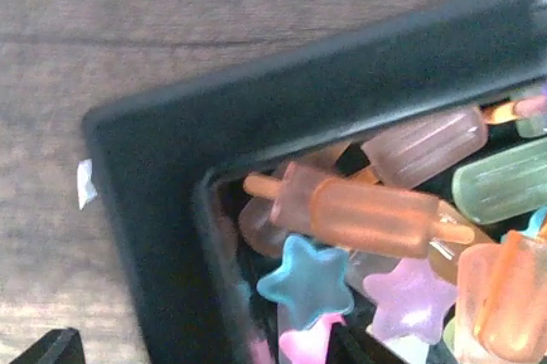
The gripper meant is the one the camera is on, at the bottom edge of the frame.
Operator: Tell me whether the candies at [387, 234] is left or right of the end effector. Tell me briefly.
Robot: Hmm, right.
Operator: vertical offset of the candies at [387, 234] from the tool axis in the gripper frame? Tell me briefly.
Robot: Offset is 1.4 centimetres up.
